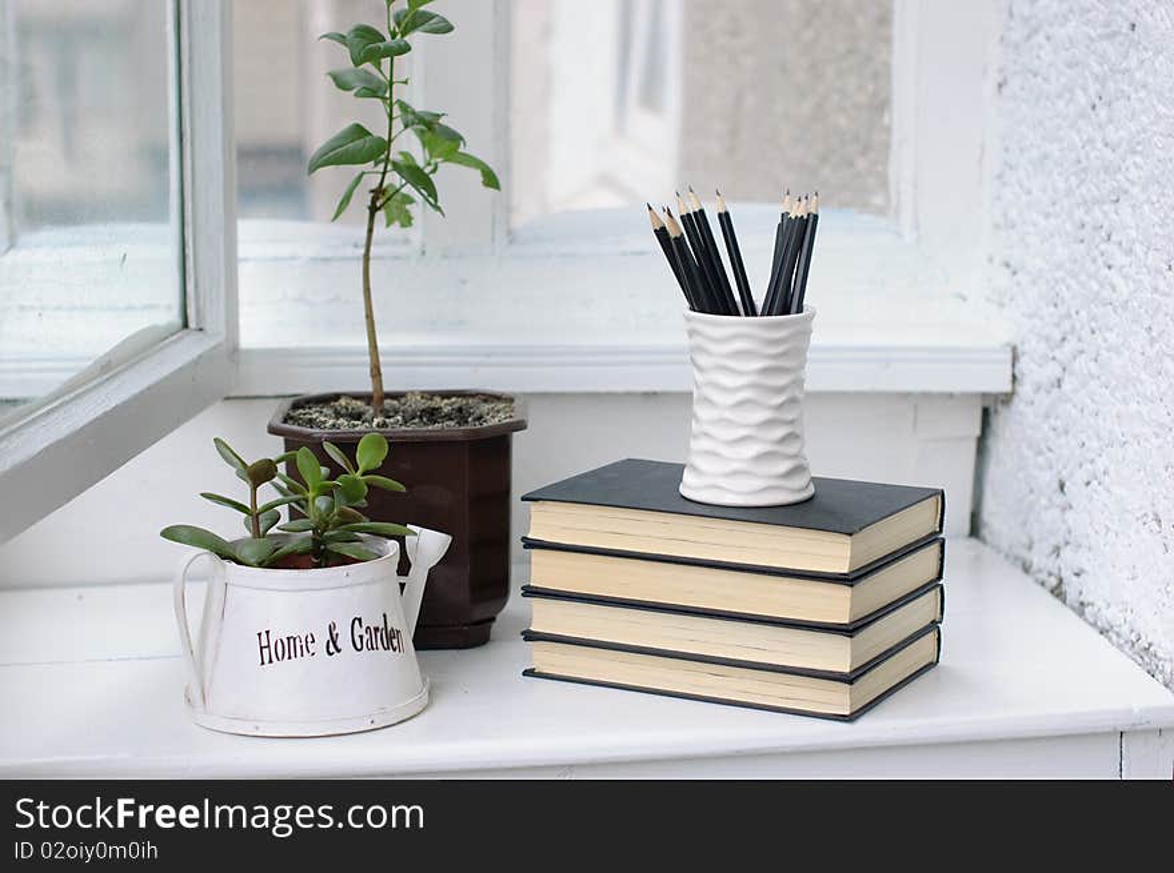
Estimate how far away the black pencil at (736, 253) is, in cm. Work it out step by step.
Edge pixels: (717, 190), (751, 316)
Real size across the line of sight ≈ 7.8 cm
Size in pixels = √((751 - 717)² + (316 - 190)²) = 131 px
Focal length ≈ 3280 px
Distance = focal length · real size / size in pixels = 3280 · 7.8 / 131 = 195.3 cm
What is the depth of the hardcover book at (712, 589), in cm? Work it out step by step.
Edge pixels: (530, 586), (937, 578)
Real size across the line of sight ≈ 23.9 cm
Size in pixels = √((937 - 530)² + (586 - 578)²) = 407 px
Distance = focal length · real size / size in pixels = 3280 · 23.9 / 407 = 192.6 cm
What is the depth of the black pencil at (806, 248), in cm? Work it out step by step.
Edge pixels: (816, 194), (795, 313)
Real size across the line of sight ≈ 7.2 cm
Size in pixels = √((816 - 795)² + (313 - 194)²) = 121 px
Distance = focal length · real size / size in pixels = 3280 · 7.2 / 121 = 195.2 cm
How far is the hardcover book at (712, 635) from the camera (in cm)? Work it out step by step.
Edge pixels: (530, 630), (941, 619)
Real size across the line of sight ≈ 24.3 cm
Size in pixels = √((941 - 530)² + (630 - 619)²) = 411 px
Distance = focal length · real size / size in pixels = 3280 · 24.3 / 411 = 193.9 cm
